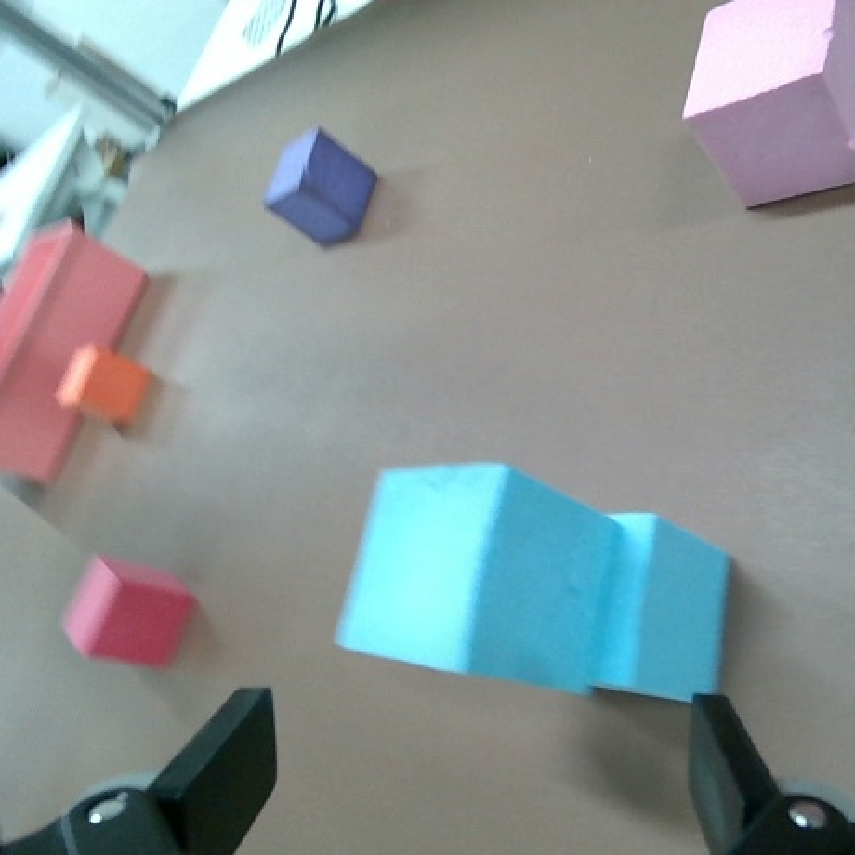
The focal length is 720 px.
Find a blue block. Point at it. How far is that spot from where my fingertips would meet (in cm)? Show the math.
Where the fingertips would meet: at (488, 709), depth ≈ 16.4 cm
Blue block: at (666, 593), depth ≈ 25.1 cm
Ahead = object depth - fingertip depth = 25.1 - 16.4 = 8.7 cm
Right of the fingertips ≈ 5.6 cm
Down from the fingertips ≈ -0.9 cm
Distance = sqrt(ahead^2 + right^2 + down^2) = sqrt(8.7^2 + 5.6^2 + (-0.9)^2) = 10.4 cm
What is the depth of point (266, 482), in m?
0.555
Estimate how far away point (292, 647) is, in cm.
45.6
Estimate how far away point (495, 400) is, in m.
0.415
